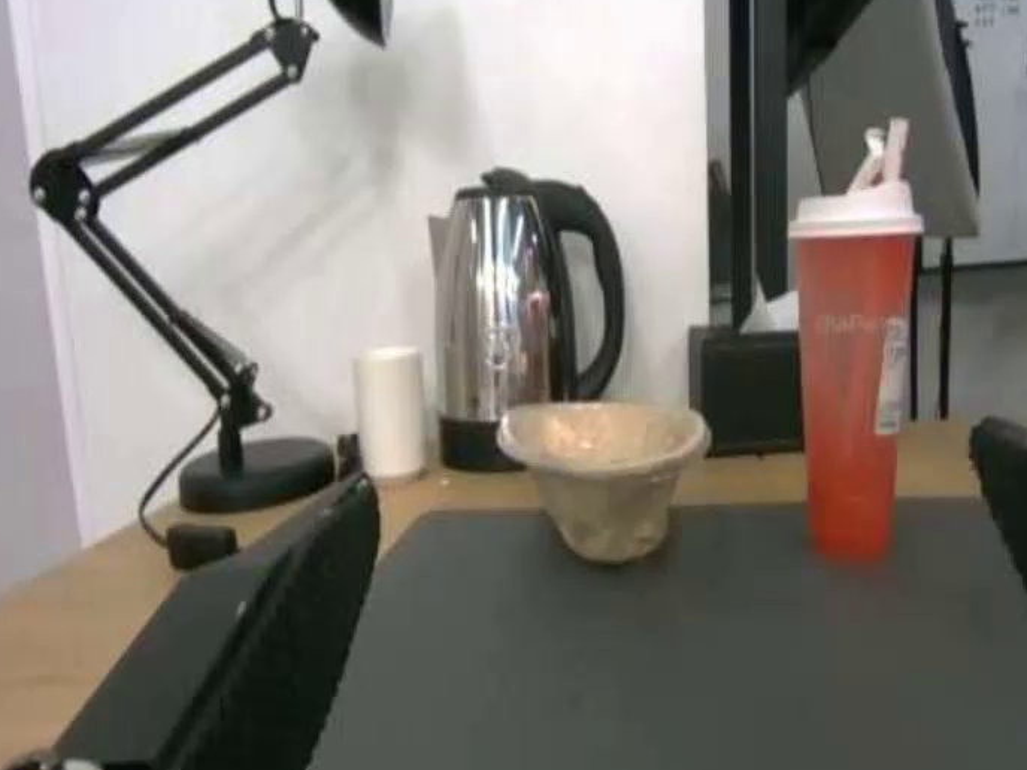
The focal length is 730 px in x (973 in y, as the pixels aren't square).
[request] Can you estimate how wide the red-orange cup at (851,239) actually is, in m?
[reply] About 0.067 m across.
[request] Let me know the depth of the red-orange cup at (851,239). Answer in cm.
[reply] Roughly 46.1 cm.
